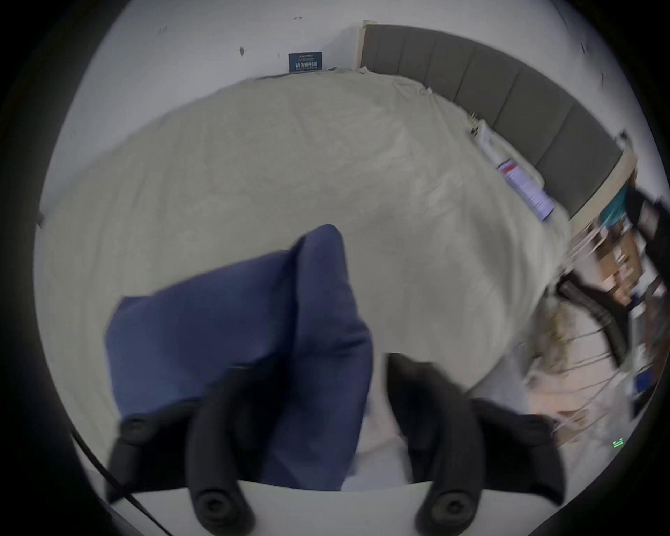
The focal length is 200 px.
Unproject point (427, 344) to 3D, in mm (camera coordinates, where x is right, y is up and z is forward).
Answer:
(82, -68, 156)

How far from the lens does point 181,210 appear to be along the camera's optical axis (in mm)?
189

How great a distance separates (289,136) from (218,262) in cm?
22.7

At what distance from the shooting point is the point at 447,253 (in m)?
0.20

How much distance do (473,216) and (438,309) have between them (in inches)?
6.07

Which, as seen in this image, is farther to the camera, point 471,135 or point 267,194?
point 471,135

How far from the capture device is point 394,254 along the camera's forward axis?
190 millimetres

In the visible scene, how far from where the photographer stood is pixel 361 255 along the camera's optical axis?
185 millimetres

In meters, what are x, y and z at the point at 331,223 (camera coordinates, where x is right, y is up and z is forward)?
(-0.004, 0.046, 0.198)

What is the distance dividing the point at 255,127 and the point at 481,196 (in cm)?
39.6

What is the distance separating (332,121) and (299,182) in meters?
0.18

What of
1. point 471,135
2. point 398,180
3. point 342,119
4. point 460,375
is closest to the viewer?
point 460,375

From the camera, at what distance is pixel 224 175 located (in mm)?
218

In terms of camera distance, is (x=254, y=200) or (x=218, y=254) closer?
(x=218, y=254)

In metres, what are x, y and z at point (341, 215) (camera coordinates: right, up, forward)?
(0.006, 0.056, 0.204)

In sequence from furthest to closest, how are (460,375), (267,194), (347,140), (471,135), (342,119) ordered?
(471,135), (342,119), (347,140), (267,194), (460,375)

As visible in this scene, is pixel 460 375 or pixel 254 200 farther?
pixel 254 200

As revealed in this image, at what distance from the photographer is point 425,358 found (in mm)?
151

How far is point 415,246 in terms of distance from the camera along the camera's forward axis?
0.647ft

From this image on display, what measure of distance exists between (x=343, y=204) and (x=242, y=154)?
0.579ft

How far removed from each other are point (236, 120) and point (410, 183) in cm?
35.8

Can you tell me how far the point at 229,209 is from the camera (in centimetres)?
19.4

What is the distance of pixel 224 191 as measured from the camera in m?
0.20
